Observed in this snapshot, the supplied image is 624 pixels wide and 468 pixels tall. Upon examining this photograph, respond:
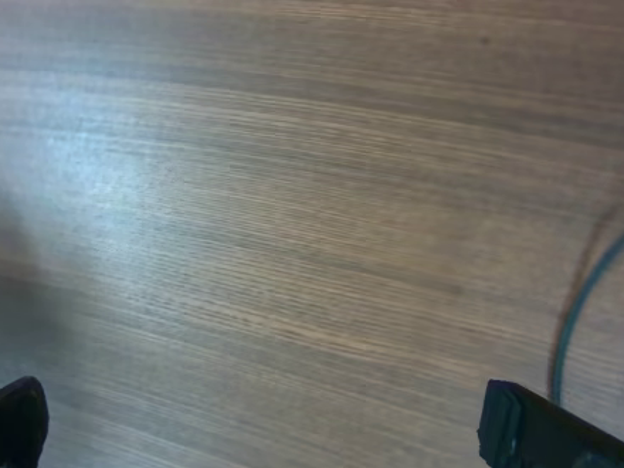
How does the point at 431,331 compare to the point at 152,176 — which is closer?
the point at 431,331

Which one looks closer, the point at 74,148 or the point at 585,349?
the point at 585,349

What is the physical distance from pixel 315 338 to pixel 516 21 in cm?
22.6

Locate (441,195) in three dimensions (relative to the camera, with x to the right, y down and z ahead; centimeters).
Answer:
(7.7, -2.3, 28.2)

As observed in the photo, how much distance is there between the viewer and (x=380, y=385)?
27.6 cm

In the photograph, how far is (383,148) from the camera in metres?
0.288

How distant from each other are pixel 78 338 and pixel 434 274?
23.5 cm

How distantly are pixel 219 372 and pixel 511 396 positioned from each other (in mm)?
226

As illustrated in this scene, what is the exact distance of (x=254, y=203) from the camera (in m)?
0.294

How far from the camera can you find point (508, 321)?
0.272 m

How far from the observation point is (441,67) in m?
0.289

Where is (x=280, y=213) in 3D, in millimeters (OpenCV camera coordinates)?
(-21, -13, 292)

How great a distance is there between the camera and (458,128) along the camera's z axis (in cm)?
28.5

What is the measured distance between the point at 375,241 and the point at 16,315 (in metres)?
0.252

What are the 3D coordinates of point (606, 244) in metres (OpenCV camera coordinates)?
(0.164, 0.006, 0.271)

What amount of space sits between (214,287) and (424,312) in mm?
129

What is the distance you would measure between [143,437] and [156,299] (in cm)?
8.9

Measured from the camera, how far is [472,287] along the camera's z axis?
27.6 centimetres

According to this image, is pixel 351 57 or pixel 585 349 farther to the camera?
pixel 351 57

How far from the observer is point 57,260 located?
30.5 centimetres

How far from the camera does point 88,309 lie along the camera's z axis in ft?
0.982
